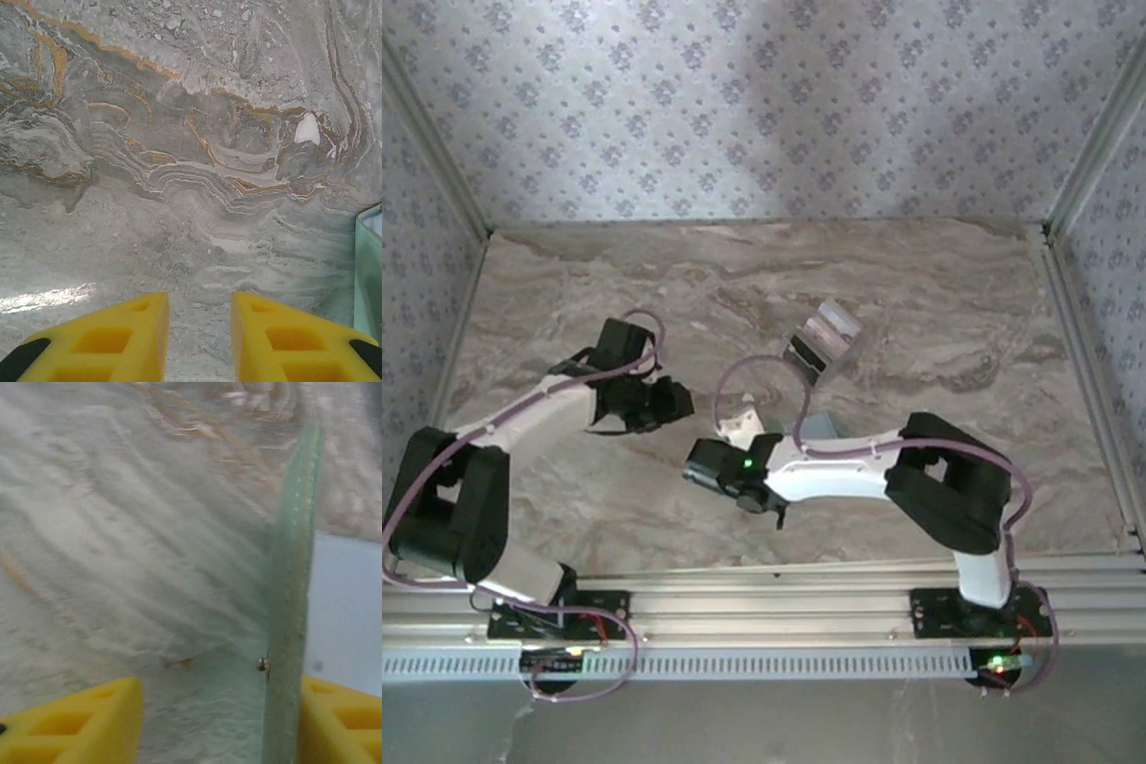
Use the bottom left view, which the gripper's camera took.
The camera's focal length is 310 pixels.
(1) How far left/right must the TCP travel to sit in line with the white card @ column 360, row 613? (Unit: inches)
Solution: Right: 2.9 inches.
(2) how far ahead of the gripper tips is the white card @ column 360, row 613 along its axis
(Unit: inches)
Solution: 2.3 inches.
